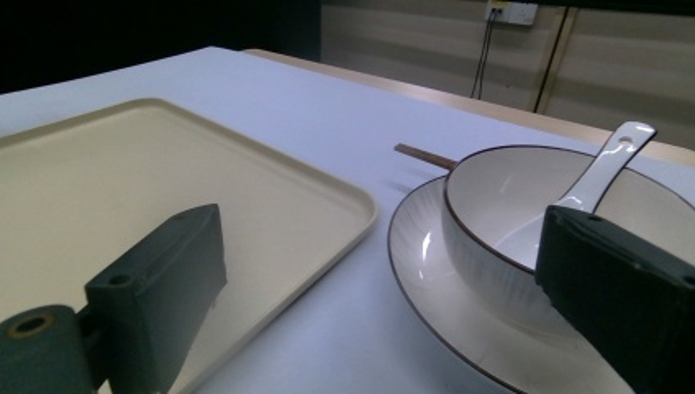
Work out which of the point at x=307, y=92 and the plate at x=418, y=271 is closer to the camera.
plate at x=418, y=271
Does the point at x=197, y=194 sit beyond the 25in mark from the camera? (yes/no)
No.
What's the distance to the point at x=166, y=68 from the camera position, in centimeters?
60.2
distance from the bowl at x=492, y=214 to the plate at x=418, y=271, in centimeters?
6.0
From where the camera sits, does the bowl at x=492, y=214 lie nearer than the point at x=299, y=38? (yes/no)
Yes.
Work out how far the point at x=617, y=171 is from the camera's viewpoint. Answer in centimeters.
19.3
